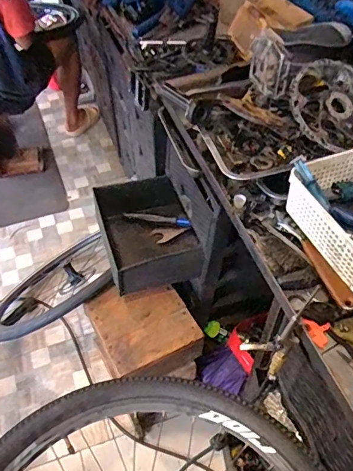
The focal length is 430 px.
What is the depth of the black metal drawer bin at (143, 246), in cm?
124.7
